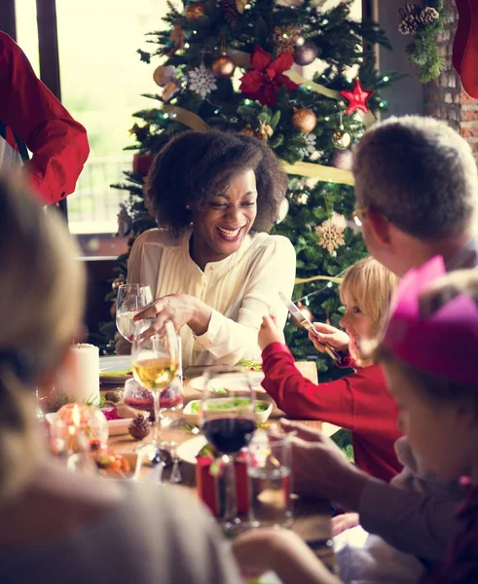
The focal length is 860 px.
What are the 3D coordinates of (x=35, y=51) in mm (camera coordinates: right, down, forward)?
(-1242, -1470, 5238)

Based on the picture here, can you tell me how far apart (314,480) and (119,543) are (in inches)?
28.8

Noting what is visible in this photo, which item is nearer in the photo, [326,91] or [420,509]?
[420,509]

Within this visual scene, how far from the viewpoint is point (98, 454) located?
58.2 inches

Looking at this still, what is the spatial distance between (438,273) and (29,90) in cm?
238

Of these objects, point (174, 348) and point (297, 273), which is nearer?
point (174, 348)

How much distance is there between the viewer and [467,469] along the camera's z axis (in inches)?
45.7

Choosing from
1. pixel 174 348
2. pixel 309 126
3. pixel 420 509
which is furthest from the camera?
pixel 309 126

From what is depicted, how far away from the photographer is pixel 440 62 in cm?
434

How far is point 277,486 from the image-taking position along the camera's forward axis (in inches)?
51.5

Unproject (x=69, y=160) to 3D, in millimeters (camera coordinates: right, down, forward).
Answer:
(-612, -477, 3102)

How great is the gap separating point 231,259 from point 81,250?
2812 millimetres

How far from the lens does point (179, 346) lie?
1.75 m

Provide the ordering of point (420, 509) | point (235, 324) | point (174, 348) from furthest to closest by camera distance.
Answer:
point (235, 324) > point (174, 348) > point (420, 509)

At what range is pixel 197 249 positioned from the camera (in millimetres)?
3039

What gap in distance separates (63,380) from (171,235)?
1171 mm

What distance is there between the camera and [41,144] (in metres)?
3.19

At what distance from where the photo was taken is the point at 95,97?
17.4 feet

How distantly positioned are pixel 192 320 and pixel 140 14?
3303mm

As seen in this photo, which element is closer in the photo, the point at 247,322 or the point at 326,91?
the point at 247,322

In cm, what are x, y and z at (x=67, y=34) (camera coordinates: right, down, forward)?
(-104, -156, 520)

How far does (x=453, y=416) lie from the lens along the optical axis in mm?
1110

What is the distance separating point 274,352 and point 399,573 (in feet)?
2.42
